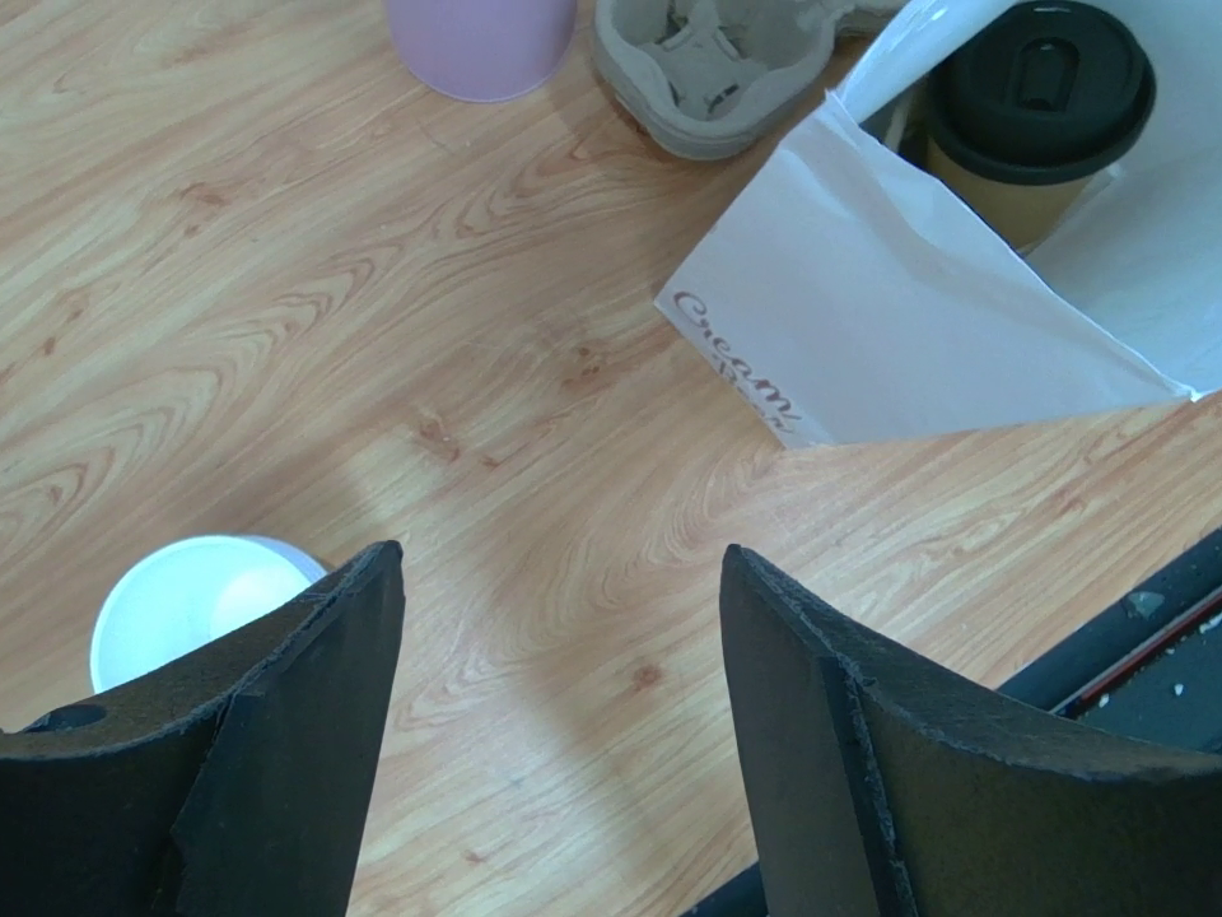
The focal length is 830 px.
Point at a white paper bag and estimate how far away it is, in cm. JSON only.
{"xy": [854, 301], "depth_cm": 28.4}
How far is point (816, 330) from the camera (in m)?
0.32
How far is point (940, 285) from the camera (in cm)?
24.4
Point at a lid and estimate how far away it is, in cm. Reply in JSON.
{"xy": [1041, 87], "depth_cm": 32.7}
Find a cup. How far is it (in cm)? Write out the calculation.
Pixel: (481, 49)
Edges: (397, 51), (567, 51)
Apparent size = 567 - 397 = 170 px
Real size: about 9.0 cm
Distance from the camera = focal length * real size / apparent size = 830 * 9.0 / 170 = 43.9 cm
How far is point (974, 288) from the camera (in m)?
0.23
